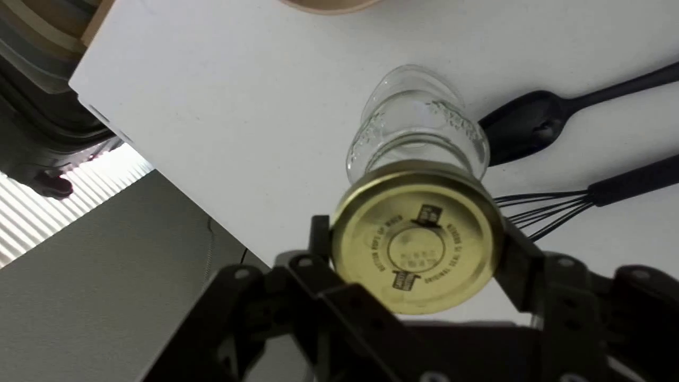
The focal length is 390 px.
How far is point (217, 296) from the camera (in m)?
0.102
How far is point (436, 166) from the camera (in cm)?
14.0
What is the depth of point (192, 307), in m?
0.098
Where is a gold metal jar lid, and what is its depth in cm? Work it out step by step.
Pixel: (418, 229)
Edge pixels: (349, 189), (488, 280)
Apparent size = √((488 - 349)² + (280 - 189)²) = 166 px
True size ≈ 6.6 cm
Depth = focal length × true size / apparent size = 390 × 6.6 / 166 = 15.5 cm
